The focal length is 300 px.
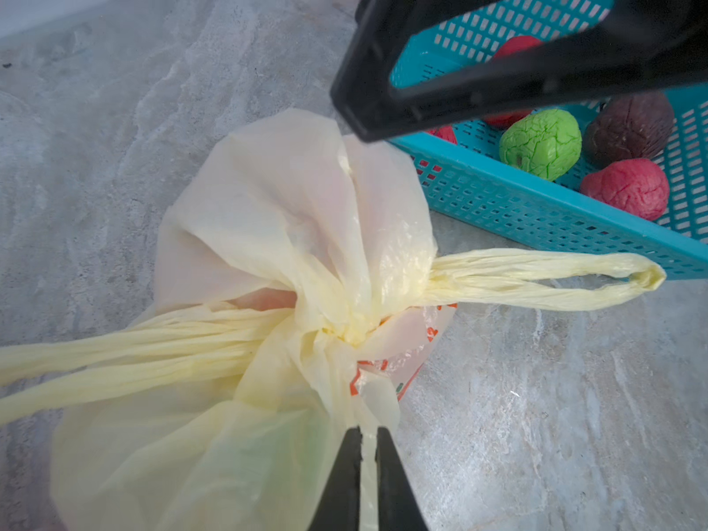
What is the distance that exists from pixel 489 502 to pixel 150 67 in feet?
1.515

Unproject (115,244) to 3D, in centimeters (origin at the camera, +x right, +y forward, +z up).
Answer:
(-18.6, 24.2, 1.6)

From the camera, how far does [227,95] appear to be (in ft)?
0.984

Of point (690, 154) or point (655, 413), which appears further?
point (690, 154)

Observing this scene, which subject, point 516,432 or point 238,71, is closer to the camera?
point 516,432

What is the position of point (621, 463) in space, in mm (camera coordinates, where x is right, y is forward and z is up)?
(224, 235, -155)

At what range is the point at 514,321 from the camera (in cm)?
26.2

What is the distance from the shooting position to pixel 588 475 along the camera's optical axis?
0.229 m

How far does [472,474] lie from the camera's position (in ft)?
0.722

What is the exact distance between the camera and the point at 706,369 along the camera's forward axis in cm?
27.1

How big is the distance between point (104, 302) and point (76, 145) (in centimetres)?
13.5

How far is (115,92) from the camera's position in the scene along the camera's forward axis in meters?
0.285

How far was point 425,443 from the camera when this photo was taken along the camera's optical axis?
223 millimetres

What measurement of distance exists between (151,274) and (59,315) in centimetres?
6.2

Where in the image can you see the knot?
[348, 332]

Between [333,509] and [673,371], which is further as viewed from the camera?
[673,371]

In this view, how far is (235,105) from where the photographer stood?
0.976 ft

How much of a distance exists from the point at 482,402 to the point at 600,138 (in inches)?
11.68
